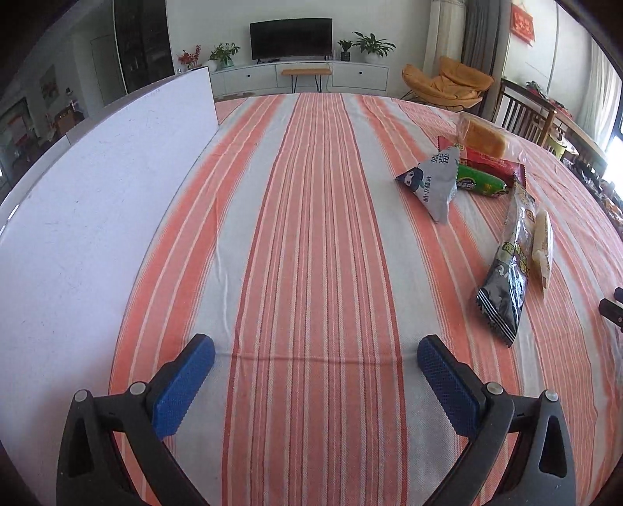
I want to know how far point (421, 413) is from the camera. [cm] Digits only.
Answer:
9.0
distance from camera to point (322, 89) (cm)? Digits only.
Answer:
203.2
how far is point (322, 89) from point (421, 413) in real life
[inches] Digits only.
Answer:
108.6
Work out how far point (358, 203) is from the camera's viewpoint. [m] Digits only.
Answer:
0.176
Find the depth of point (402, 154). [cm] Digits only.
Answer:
23.0
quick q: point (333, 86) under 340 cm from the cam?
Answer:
yes
